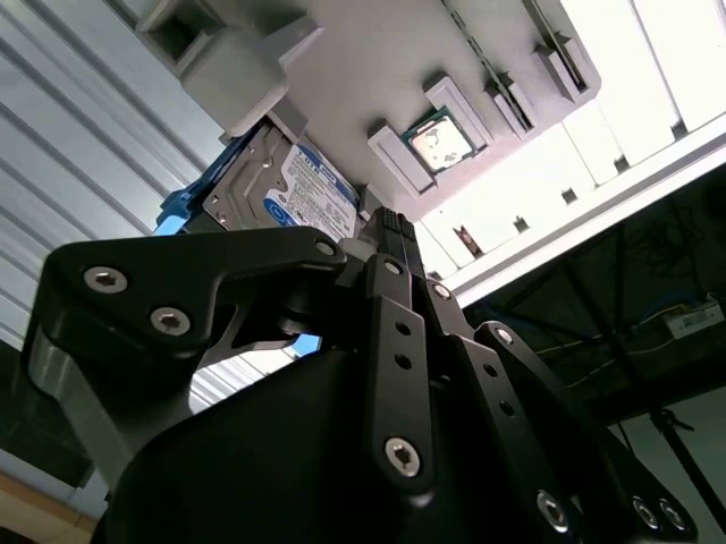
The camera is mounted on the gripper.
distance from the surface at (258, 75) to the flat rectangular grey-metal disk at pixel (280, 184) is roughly 0.082 m
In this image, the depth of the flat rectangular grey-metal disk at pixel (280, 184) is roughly 0.235 m.
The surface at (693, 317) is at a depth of 1.425 m.
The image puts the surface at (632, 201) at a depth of 0.331 m.
